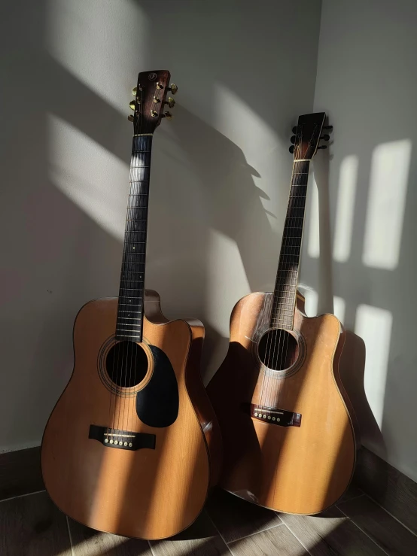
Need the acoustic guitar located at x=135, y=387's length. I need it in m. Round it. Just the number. 1.0
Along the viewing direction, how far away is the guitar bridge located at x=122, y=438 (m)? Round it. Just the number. 1.3
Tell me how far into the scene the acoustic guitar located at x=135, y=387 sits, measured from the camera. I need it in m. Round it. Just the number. 1.3
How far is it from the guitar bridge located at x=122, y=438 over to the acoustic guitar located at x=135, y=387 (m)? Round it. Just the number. 0.1
